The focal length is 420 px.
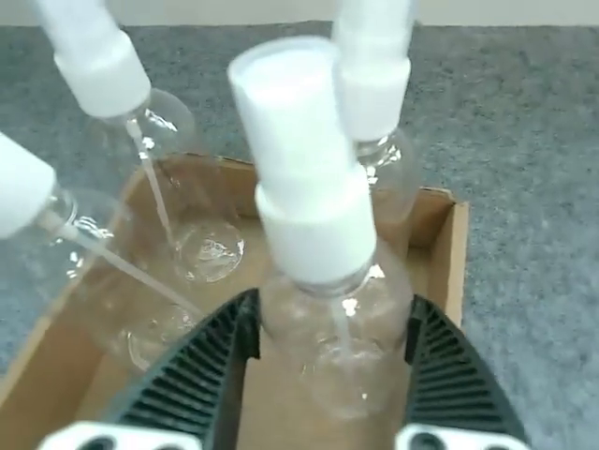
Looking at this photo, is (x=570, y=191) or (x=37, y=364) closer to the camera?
(x=37, y=364)

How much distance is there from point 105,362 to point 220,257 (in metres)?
0.069

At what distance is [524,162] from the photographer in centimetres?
23.0

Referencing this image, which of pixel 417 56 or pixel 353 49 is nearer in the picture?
pixel 353 49

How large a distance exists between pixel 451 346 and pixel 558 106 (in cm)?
21.4

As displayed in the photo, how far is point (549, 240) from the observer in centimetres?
20.4

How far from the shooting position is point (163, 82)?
0.295m

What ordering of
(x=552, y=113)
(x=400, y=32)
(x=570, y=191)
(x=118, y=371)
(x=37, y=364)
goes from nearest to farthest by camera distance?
(x=400, y=32), (x=37, y=364), (x=118, y=371), (x=570, y=191), (x=552, y=113)

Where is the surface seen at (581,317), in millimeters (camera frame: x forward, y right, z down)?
(184, 118, 40)

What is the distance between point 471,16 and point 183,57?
0.679 ft

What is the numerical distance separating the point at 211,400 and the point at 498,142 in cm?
21.6

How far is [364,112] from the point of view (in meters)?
0.103

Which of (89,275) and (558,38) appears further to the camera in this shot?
(558,38)

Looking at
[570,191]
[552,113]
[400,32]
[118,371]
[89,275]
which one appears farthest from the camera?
[552,113]

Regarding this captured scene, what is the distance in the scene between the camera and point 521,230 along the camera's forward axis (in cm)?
20.9

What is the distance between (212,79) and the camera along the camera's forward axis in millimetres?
292

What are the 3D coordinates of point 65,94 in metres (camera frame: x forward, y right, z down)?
(0.298, -0.171, -0.092)

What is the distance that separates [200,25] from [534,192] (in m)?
0.266

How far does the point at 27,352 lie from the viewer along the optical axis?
0.155 m

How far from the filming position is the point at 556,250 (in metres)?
0.201

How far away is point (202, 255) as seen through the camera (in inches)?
8.34

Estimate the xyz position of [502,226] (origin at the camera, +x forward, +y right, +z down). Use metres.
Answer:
(0.211, 0.096, 0.001)
